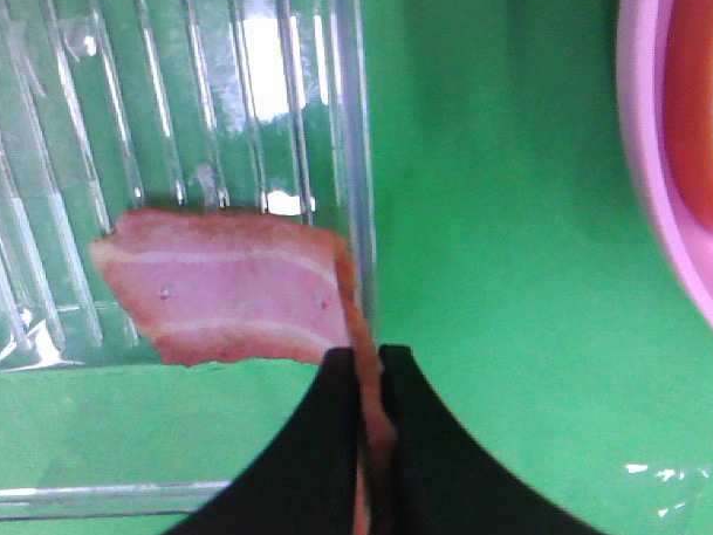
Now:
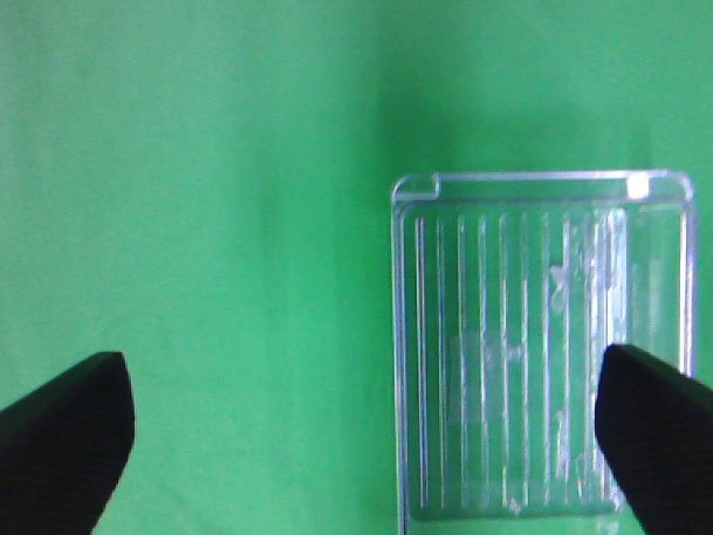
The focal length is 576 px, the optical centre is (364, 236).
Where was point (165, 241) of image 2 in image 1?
out of view
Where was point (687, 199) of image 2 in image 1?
out of view
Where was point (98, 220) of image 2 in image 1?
out of view
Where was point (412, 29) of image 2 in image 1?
out of view
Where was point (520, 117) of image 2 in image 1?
out of view
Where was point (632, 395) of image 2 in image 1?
on the gripper
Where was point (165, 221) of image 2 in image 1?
out of view
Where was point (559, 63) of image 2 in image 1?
out of view
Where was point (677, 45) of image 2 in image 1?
out of view
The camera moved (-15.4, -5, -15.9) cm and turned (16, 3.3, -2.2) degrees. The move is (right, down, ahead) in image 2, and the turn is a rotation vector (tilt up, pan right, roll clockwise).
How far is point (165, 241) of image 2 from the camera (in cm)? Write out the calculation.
In image 1: out of view, so can't triangulate
Estimated depth: about 29.1 cm
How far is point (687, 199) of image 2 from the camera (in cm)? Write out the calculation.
In image 1: out of view, so can't triangulate
Estimated depth: about 29.5 cm
